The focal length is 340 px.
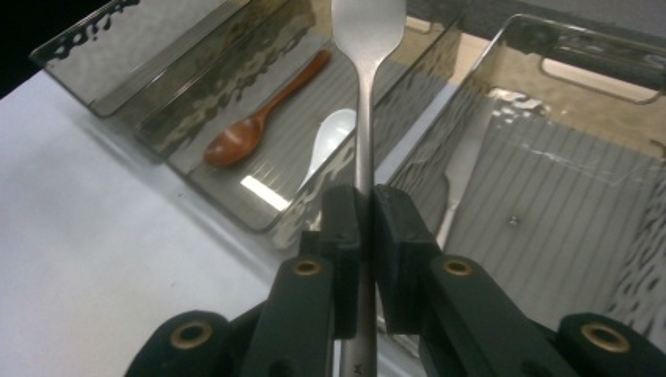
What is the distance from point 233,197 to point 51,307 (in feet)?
0.58

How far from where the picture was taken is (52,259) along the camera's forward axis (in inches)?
12.26

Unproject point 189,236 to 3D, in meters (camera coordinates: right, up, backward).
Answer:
(-0.127, -0.042, -0.301)

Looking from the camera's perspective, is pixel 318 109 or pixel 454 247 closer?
pixel 454 247

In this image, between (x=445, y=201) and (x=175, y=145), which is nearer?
(x=445, y=201)

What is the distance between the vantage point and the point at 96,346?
26.6 centimetres

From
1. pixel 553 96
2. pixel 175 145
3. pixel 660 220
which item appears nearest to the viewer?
pixel 660 220

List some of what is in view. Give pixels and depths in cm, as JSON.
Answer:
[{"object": "metal utensil", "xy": [365, 47], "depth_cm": 13.6}]

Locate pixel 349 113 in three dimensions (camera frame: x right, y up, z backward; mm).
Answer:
(15, 67, -306)

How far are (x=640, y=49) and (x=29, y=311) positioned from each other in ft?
1.69

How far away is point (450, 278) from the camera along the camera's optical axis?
0.07 metres

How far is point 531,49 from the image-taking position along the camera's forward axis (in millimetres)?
280

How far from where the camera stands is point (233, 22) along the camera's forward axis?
0.33m

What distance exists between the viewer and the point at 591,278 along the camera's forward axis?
236 mm

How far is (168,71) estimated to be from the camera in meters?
0.30

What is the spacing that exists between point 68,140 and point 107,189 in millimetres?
102

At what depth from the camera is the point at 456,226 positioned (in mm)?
268

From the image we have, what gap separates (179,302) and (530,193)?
0.967ft
